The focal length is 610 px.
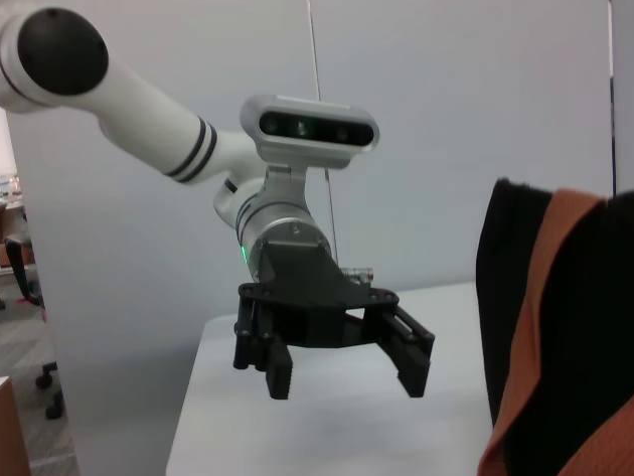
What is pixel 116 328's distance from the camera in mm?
863

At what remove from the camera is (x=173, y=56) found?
0.80 m

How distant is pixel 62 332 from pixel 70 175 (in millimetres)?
218

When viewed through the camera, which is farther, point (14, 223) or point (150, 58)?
point (14, 223)

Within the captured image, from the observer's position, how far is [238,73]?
2.684 feet

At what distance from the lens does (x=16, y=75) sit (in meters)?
0.43

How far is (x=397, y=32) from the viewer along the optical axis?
83.4cm

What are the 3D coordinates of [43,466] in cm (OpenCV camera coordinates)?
(-84.8, 71.0, 191.9)

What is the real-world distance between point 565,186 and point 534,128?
10.1cm

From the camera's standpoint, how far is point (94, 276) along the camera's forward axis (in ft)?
2.77

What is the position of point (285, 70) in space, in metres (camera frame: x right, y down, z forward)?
(-0.043, -0.225, 0.825)

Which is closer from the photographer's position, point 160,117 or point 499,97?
point 160,117

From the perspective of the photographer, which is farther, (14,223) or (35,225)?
(14,223)

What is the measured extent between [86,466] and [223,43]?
63.1cm

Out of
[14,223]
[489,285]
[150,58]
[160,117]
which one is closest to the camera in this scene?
[489,285]

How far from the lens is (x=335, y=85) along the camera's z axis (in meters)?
0.84

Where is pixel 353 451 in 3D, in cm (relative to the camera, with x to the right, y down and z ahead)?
(2.9, 16.6, 47.7)

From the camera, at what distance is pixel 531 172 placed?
0.90 meters

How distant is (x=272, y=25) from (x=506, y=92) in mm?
342

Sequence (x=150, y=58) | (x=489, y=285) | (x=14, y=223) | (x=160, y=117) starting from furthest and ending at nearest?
1. (x=14, y=223)
2. (x=150, y=58)
3. (x=160, y=117)
4. (x=489, y=285)

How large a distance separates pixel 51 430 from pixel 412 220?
178.3cm

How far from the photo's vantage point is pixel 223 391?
606 millimetres

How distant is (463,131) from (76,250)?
0.56 meters
